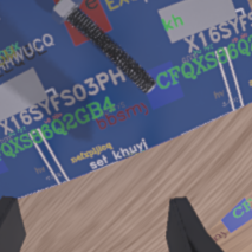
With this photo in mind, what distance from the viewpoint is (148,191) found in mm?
221

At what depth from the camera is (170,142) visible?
0.207 metres

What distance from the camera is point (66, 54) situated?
108mm

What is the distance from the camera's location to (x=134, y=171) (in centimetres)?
21.4

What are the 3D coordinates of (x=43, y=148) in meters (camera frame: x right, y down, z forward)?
(-0.041, 0.011, 0.122)

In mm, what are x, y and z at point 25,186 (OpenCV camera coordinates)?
(-54, 33, 129)

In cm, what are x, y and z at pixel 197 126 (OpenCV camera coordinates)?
(3.5, 0.0, 12.3)

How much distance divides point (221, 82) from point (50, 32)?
83 millimetres

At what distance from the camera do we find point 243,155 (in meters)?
0.216

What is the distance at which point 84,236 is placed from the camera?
0.774 feet

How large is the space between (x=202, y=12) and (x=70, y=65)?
0.065 meters

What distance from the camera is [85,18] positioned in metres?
0.096

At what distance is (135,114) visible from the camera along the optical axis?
0.119 meters

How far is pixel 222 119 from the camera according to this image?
0.667ft
